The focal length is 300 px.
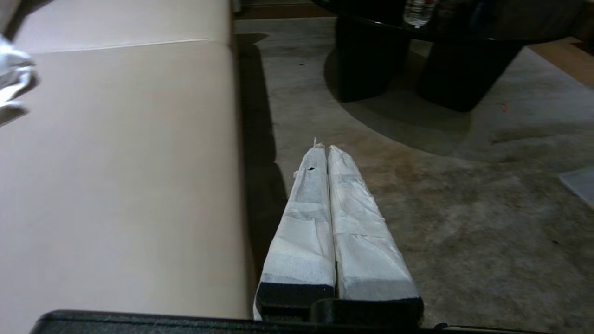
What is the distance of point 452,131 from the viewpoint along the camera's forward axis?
117.1 centimetres

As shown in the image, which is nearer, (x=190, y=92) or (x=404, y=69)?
(x=190, y=92)

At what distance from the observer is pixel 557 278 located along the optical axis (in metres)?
0.780

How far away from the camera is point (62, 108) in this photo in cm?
49.1

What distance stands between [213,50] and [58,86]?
30.4 centimetres

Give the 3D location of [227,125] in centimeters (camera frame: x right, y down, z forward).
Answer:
(-11.3, -7.6, 48.9)

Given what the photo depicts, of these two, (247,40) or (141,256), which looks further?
(247,40)

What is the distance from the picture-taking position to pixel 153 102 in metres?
0.513

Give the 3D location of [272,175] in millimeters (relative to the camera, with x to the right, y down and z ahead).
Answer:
(-81, 9, 995)

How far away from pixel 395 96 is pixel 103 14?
3.577ft

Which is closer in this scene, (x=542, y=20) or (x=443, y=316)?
(x=443, y=316)

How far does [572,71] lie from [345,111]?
50.46 inches

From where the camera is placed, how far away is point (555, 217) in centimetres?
90.9

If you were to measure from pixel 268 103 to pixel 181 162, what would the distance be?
0.890 metres

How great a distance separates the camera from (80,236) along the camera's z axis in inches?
12.97

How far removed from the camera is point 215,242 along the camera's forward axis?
33.5 cm

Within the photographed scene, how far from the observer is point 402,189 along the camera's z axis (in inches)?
38.17

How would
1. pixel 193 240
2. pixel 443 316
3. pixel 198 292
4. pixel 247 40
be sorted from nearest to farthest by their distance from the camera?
pixel 198 292
pixel 193 240
pixel 443 316
pixel 247 40

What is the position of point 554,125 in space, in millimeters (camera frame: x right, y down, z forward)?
(1053, -193, 1217)

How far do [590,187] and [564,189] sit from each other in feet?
0.292

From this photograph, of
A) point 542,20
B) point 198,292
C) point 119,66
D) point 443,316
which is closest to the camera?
point 198,292

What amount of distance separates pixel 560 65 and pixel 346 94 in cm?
126.1

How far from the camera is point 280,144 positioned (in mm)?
1093
